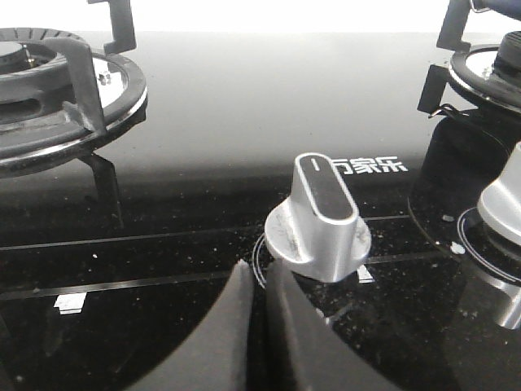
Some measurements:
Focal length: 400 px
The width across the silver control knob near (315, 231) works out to 4 centimeters.
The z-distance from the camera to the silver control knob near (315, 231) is 14 centimeters.
